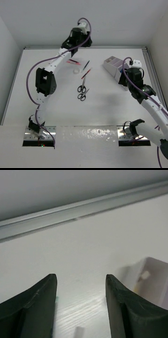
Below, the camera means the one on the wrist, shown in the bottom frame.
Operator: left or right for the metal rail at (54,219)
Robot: left
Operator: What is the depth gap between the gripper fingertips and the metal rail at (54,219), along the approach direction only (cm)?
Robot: 25.3 cm
